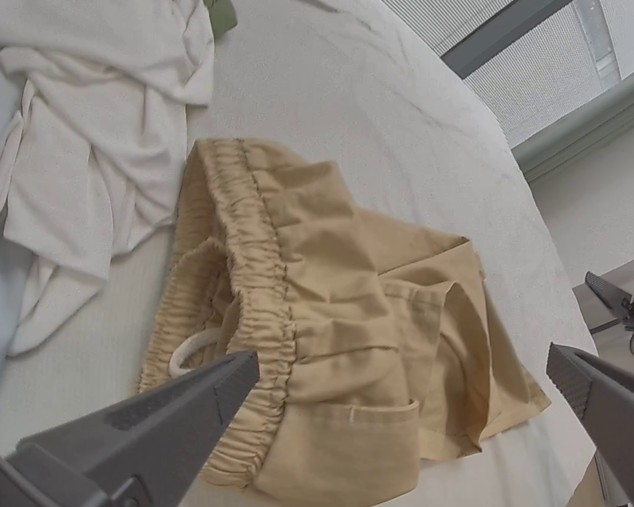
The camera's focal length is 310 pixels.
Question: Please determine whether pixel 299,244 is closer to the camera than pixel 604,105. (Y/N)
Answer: Y.

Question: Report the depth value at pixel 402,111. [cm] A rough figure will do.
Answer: I'd say 50 cm.

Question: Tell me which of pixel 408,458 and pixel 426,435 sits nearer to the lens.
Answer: Pixel 408,458.

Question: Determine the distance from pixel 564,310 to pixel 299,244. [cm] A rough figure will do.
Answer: About 85 cm, straight-line.

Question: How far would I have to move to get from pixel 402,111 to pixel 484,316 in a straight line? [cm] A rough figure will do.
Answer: I get 39 cm.

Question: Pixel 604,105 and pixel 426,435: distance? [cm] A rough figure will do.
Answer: Straight line: 194 cm.

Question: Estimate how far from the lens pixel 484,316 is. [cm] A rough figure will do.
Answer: Close to 27 cm.

